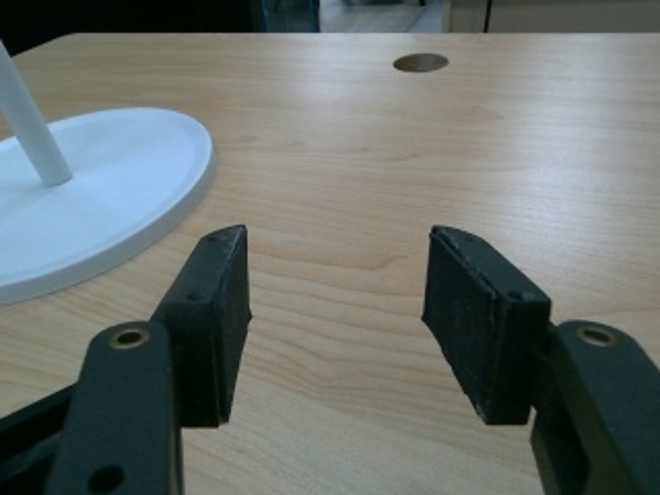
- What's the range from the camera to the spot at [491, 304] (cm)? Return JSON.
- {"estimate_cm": 7.6}
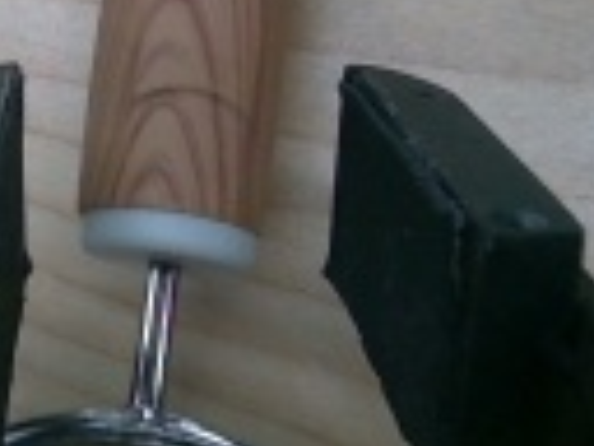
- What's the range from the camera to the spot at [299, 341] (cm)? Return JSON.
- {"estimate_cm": 13.2}
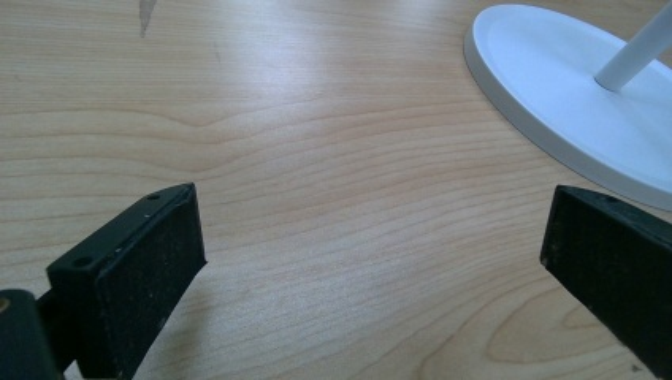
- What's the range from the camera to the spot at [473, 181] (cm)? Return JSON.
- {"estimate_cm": 16.8}
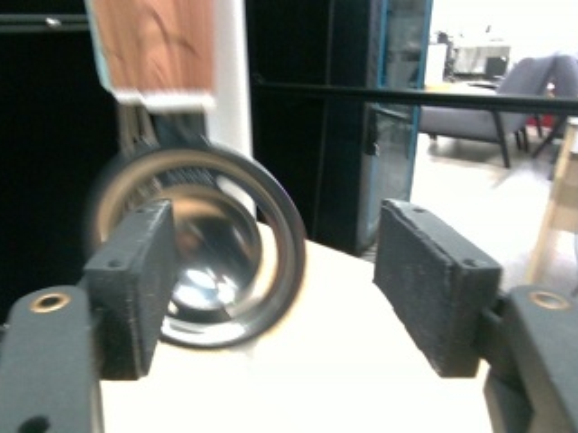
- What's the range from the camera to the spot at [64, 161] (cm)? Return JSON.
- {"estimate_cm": 109.6}
